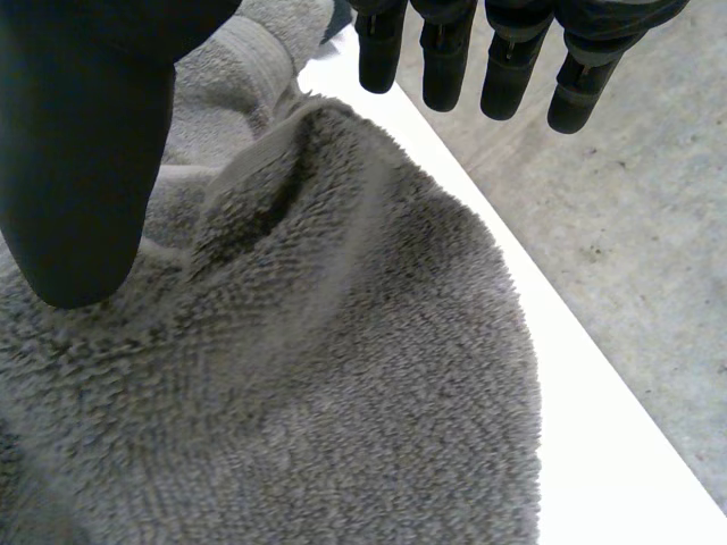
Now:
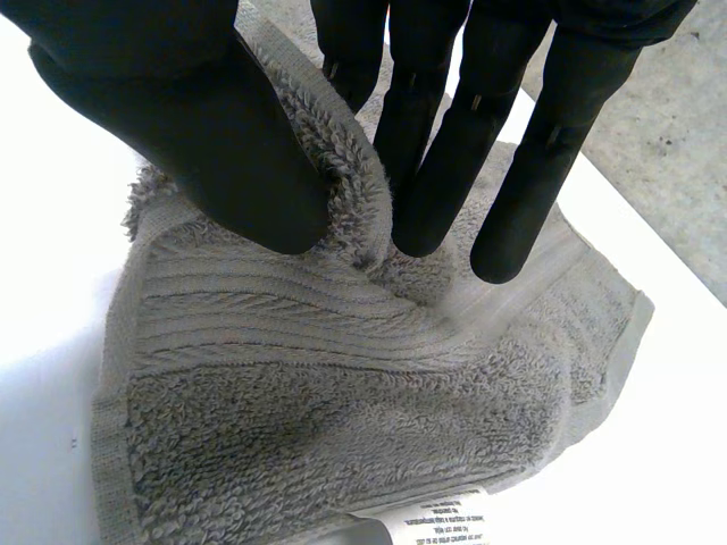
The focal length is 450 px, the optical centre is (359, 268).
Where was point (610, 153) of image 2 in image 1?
[548, 253]
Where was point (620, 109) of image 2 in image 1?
[559, 216]
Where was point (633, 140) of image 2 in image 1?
[568, 245]
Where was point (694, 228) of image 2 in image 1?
[617, 330]
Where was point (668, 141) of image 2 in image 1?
[597, 250]
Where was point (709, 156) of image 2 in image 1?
[630, 268]
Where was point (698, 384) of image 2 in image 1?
[619, 498]
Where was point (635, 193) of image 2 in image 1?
[568, 292]
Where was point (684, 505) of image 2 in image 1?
out of view
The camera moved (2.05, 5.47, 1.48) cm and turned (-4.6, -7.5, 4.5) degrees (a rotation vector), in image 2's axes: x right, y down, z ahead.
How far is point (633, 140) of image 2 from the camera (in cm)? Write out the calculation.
In image 1: (568, 245)
Lens distortion: small
Without the rotation = (568, 245) rotated by (4.6, 7.5, -4.5) degrees = (643, 185)
Shift in y = 185 − 140 = 45 px
Pixels from centre = 185 − 268 = -83 px
Depth = (focal length × move down − pixels from centre × move ahead) / shift = (450 × 5.47 − (-83) × 1.48) / 45 = (2461.5 − (-122.84)) / 45 = 2584.34 / 45 = 57.4 cm
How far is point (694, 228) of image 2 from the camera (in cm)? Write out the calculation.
In image 1: (617, 330)
Lens distortion: small
Without the rotation = (617, 330) rotated by (4.6, 7.5, -4.5) degrees = (703, 273)
Shift in y = 273 − 228 = 45 px
Pixels from centre = 273 − 268 = 5 px
Depth = (focal length × move down − pixels from centre × move ahead) / shift = (450 × 5.47 − 5 × 1.48) / 45 = (2461.5 − 7.4) / 45 = 2454.1 / 45 = 54.5 cm
